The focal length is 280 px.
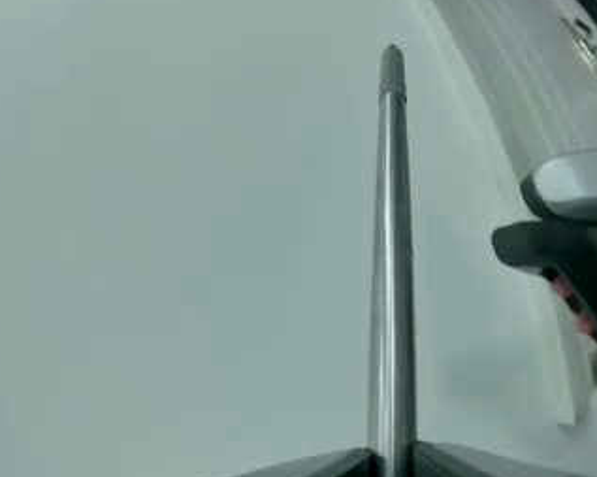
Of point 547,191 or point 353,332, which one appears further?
point 353,332

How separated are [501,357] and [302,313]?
0.26 metres

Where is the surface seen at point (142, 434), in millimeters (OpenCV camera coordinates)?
(-168, 178, 240)

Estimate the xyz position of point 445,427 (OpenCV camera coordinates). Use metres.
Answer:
(0.159, 0.215, 0.247)

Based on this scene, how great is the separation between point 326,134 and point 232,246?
6.82 inches

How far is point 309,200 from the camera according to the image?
1.068 feet

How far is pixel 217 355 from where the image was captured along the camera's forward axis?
270mm

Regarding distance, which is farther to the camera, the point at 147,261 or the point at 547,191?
the point at 147,261

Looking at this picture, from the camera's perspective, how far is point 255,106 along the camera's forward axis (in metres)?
0.36

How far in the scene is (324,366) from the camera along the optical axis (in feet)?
0.89

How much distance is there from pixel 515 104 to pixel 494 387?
57.0 cm

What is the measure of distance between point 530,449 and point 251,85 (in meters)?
0.62

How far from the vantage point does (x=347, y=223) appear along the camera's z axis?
1.050 feet

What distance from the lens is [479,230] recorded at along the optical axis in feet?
1.07

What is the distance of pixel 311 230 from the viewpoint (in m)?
0.32

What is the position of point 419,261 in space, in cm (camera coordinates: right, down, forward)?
(13.6, 2.3, 30.6)

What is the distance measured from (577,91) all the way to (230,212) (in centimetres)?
99.4

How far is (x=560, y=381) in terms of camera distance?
0.24 m

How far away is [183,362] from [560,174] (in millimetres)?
316

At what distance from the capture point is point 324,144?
1.148ft

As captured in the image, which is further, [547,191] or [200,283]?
[200,283]
